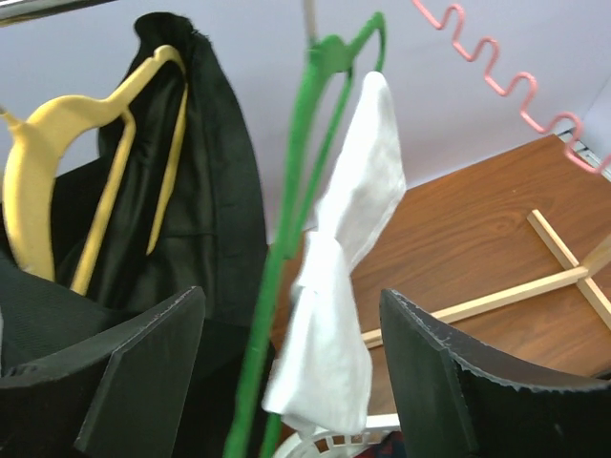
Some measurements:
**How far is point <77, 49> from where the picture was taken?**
~38.1 cm

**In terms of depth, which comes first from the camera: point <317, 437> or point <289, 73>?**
Point <317, 437>

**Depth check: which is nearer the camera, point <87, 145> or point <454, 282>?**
Point <87, 145>

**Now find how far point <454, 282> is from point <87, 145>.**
~59.4 cm

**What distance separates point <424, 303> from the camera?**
~63.1 cm

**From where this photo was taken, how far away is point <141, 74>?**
~28.1 cm

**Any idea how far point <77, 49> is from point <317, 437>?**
~48.7 cm

